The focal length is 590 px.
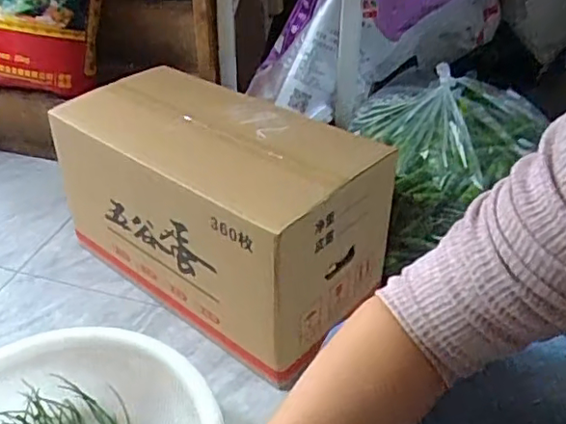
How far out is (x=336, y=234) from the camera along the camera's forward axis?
3.044 feet

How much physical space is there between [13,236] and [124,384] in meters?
0.548

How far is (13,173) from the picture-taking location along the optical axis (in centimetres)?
147.3

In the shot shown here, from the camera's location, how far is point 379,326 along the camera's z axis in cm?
38.6

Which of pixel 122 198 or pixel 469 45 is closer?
pixel 122 198

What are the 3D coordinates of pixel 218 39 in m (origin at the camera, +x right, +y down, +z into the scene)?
(-0.162, -0.429, 1.459)

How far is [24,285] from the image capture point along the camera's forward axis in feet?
3.823

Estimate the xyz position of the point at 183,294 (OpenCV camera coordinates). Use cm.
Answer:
(-18.0, 14.9, 105.7)

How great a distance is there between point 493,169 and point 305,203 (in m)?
0.465

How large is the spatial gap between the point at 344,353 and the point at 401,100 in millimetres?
916

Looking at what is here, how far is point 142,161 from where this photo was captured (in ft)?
3.152

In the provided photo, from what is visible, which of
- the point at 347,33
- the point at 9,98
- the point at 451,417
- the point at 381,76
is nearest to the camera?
the point at 451,417

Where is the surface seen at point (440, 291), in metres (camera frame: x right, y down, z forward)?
(0.093, 0.047, 0.365)

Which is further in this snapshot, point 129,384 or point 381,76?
point 381,76

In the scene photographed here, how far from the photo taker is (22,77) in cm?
146.2

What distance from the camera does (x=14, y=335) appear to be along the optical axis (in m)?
1.051

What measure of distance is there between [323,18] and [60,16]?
643mm

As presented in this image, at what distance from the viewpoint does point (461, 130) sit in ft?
3.673

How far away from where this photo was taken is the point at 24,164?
1537mm

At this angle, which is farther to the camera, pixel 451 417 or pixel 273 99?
pixel 273 99

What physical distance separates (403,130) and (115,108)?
564 millimetres

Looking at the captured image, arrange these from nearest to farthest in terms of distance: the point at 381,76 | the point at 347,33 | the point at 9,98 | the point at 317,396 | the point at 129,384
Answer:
the point at 317,396 → the point at 129,384 → the point at 347,33 → the point at 381,76 → the point at 9,98

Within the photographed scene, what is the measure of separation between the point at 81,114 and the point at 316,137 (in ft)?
1.533
